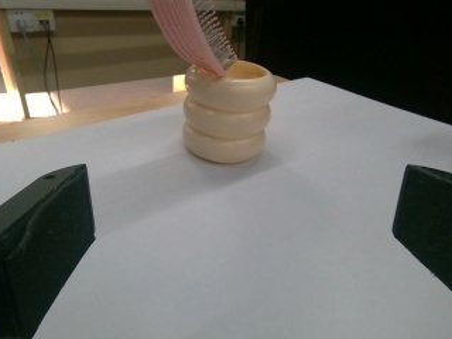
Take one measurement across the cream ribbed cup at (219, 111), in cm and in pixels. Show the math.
Actual span ≈ 9.7 cm
Opposite edges: (183, 109), (270, 114)
Apparent span = √((270 − 183)² + (114 − 109)²) = 87 px
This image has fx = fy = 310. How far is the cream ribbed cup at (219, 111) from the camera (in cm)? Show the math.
Distance from the camera = focal length × actual span / apparent span = 310 × 9.7 / 87 = 34.6 cm
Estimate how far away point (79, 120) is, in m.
0.466
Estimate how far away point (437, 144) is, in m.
0.453
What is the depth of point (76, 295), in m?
0.206
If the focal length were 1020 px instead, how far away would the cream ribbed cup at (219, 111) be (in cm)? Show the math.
Distance from the camera = focal length × actual span / apparent span = 1020 × 9.7 / 87 = 113.7 cm
